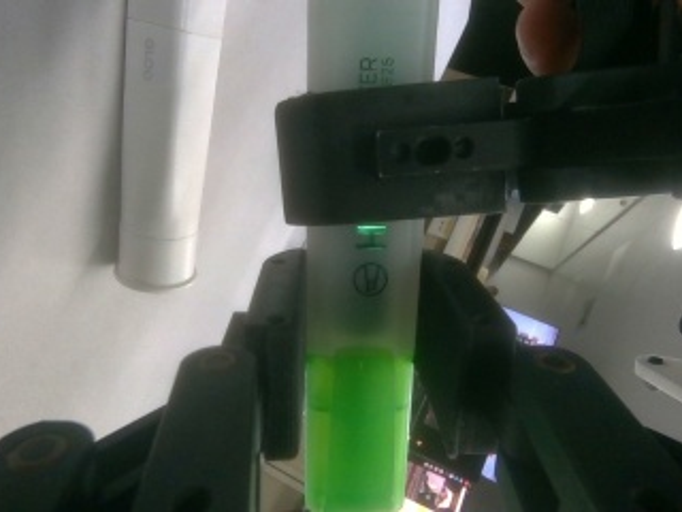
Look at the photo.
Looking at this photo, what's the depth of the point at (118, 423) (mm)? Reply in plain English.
About 190 millimeters from the camera.
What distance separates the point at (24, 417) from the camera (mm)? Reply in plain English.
The point at (24, 417) sits about 140 millimeters away.
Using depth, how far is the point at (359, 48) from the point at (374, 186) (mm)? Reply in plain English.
Best guess: 22 millimeters.
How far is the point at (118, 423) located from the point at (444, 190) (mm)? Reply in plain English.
Looks like 181 millimeters.
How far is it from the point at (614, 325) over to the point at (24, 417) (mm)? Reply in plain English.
4160 millimeters or so.
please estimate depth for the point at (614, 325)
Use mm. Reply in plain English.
Around 3641 millimeters.
